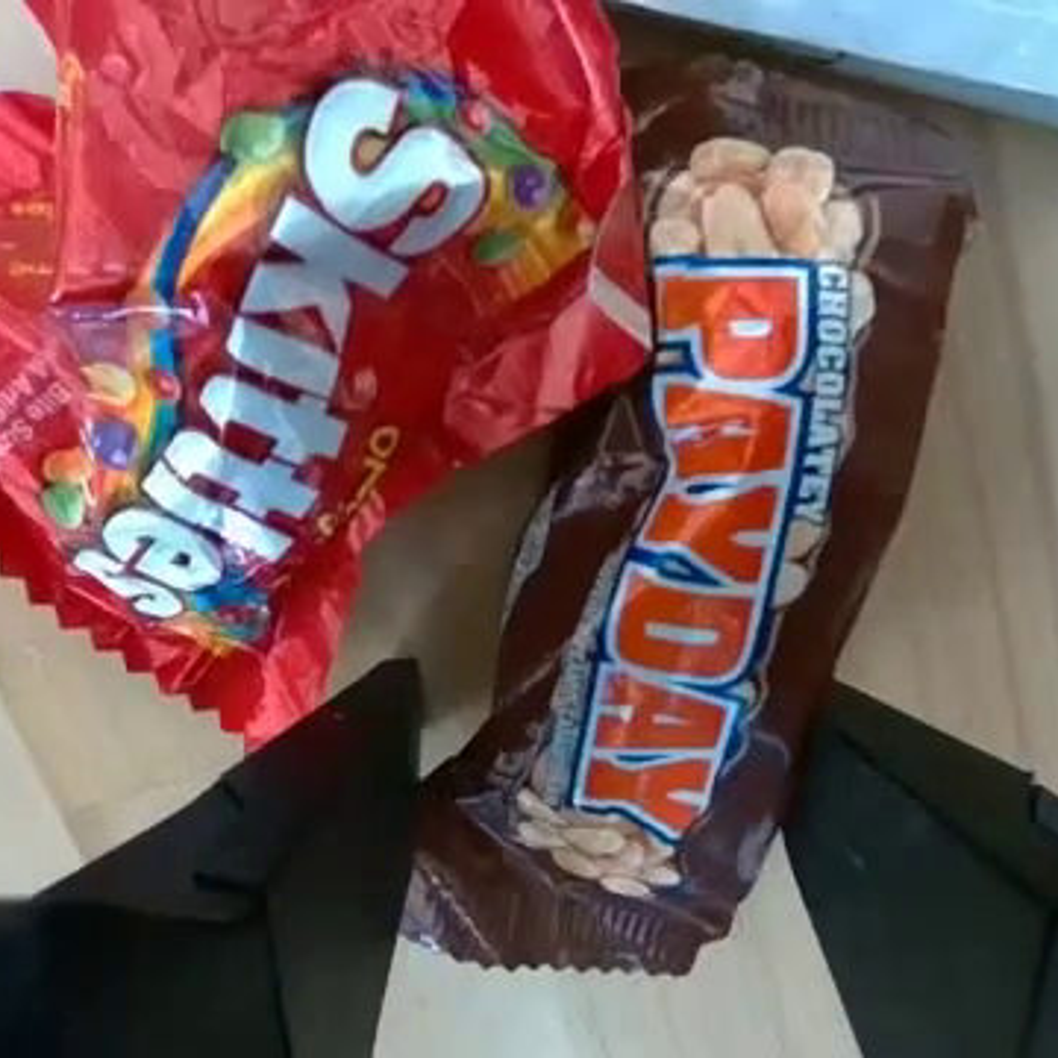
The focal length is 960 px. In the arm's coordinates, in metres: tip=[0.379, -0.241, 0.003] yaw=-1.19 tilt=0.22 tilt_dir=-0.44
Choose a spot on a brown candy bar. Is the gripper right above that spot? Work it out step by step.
Brown candy bar: pixel (695, 559)
Where the gripper would land: (599, 704)
Error right in the picture ≈ 0.002 m
Error up in the picture ≈ 0.022 m
Picture right, in the arm's axes = (cos(yaw), sin(yaw)) = (cos(-1.19), sin(-1.19)) = (0.372, -0.928)
Picture up, in the arm's axes = (-sin(yaw), cos(yaw)) = (0.928, 0.372)
Move = error right × picture right + error up × picture up = 0.002 × (0.372, -0.928) + 0.022 × (0.928, 0.372) = (0.021, 0.006) m
New position = tip + move = (0.379, -0.241) + (0.021, 0.006) = (0.400, -0.235) m
Distance to move = √(0.021² + 0.006²) = 0.022 m
Lined up (within 0.02 m)? 0.022 ≥ 0.02, so no
